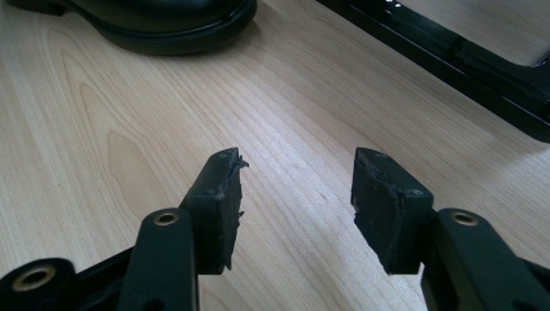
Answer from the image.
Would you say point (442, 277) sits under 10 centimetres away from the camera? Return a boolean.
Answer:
True
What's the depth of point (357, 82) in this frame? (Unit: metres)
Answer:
Approximately 0.195 metres.
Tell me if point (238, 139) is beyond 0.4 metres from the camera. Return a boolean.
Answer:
False
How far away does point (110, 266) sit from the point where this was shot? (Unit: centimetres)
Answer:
Approximately 6.4 centimetres.
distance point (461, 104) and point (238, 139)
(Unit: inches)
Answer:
Approximately 5.7 inches.
